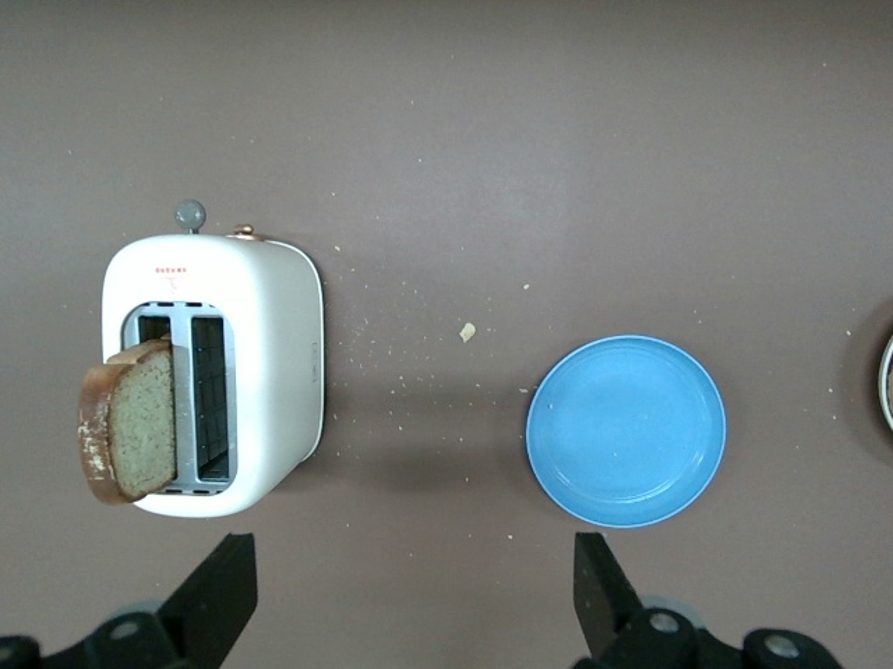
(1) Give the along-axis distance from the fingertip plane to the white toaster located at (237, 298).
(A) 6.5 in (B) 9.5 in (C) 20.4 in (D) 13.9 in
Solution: (B) 9.5 in
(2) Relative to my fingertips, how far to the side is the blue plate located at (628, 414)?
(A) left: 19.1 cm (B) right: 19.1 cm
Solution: (B) right: 19.1 cm
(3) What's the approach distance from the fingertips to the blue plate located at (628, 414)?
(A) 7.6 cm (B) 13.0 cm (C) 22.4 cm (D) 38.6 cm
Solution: (D) 38.6 cm
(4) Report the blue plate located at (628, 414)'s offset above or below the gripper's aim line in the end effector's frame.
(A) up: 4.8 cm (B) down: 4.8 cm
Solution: (B) down: 4.8 cm
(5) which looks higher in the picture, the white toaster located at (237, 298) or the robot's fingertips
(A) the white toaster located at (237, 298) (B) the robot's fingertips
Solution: (A) the white toaster located at (237, 298)
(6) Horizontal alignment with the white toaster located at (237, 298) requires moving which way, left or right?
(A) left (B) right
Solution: (A) left
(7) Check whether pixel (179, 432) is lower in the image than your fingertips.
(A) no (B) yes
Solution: (A) no
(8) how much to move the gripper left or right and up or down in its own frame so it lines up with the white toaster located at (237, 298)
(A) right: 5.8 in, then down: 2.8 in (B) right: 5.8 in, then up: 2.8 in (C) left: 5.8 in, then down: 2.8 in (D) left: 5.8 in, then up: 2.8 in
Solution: (D) left: 5.8 in, then up: 2.8 in
